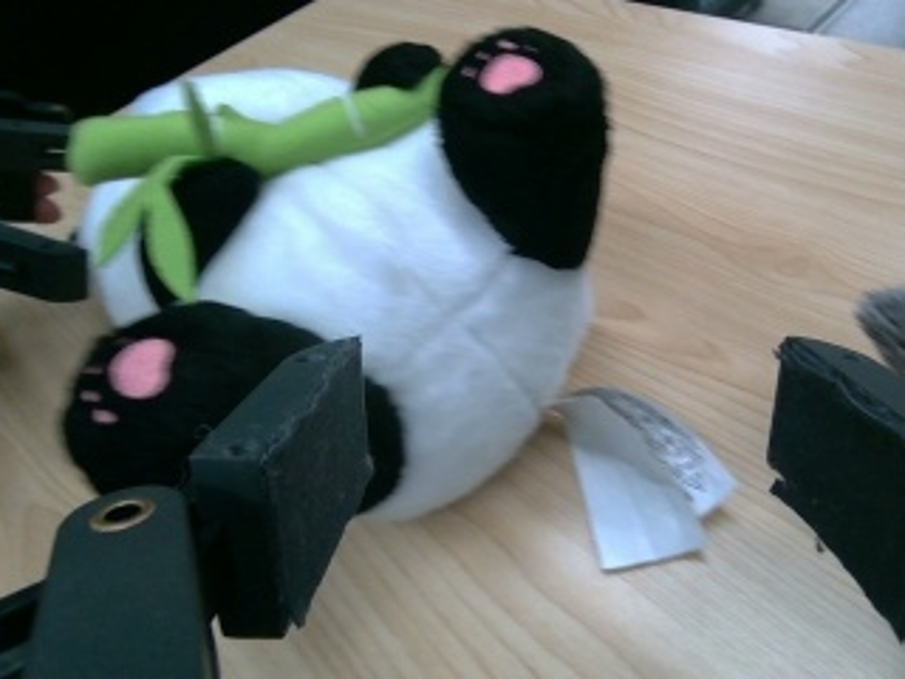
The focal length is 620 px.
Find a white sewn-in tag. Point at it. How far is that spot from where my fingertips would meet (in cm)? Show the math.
Where the fingertips would meet: at (567, 375), depth ≈ 11.2 cm
White sewn-in tag: at (643, 482), depth ≈ 21.1 cm
Ahead = object depth - fingertip depth = 21.1 - 11.2 = 9.9 cm
Right of the fingertips ≈ 3.4 cm
Down from the fingertips ≈ 4.3 cm
Total distance = sqrt(ahead^2 + right^2 + down^2) = sqrt(9.9^2 + 3.4^2 + 4.3^2) = 11.3 cm
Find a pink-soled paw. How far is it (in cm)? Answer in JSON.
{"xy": [134, 377], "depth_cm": 13.3}
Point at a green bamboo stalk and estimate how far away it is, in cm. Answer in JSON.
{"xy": [261, 128], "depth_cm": 18.1}
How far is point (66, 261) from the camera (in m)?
0.224
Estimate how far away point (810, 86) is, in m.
0.344
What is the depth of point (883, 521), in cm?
7.4
